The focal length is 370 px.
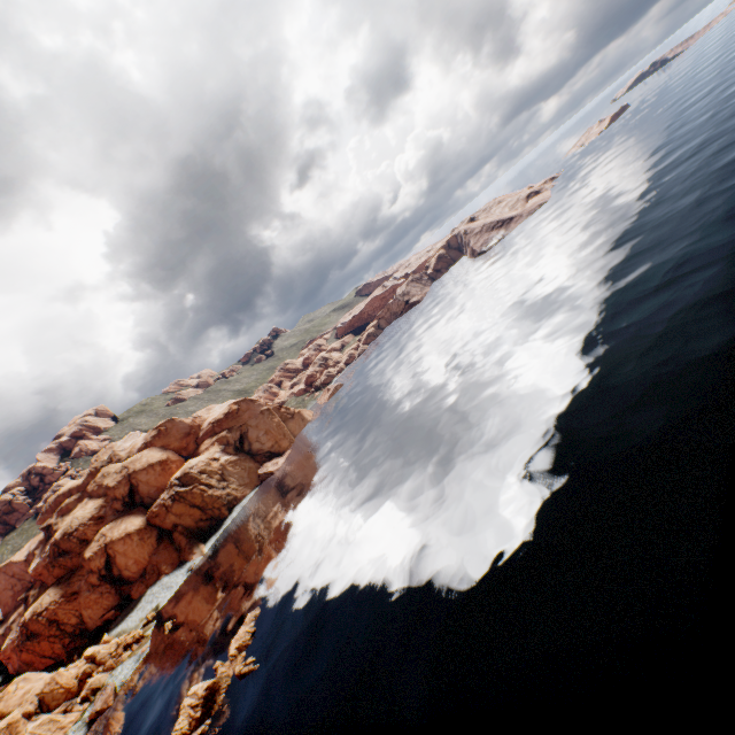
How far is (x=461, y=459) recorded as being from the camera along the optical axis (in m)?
40.9

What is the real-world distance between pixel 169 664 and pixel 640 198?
106 meters

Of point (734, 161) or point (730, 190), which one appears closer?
point (730, 190)

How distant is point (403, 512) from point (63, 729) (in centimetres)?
6197

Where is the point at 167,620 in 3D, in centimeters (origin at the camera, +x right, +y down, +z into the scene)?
(-3510, 4436, 6438)

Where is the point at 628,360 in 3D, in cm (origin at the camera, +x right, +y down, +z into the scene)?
(2475, -71, 3481)

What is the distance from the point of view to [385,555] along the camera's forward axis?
122 ft

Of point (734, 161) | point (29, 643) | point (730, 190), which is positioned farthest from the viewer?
point (29, 643)

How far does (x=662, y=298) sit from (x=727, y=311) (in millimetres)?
8162

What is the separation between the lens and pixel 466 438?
4362cm

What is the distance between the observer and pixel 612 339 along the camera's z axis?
128 feet

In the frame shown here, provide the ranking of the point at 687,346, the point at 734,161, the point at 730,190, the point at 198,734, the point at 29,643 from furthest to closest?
the point at 29,643, the point at 734,161, the point at 730,190, the point at 198,734, the point at 687,346

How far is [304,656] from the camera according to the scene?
33781mm

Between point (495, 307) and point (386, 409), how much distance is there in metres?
30.2

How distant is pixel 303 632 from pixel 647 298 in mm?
50603

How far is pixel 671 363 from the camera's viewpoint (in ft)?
101

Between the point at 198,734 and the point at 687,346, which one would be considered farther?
the point at 198,734

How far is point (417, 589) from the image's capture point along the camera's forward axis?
3073 centimetres

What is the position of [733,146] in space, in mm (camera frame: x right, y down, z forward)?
(55706, -33669, 55969)

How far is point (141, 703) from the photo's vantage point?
47812 millimetres

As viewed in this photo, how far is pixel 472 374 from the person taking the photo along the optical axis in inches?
2221

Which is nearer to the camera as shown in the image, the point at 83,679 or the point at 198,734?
the point at 198,734

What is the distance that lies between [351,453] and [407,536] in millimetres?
29828
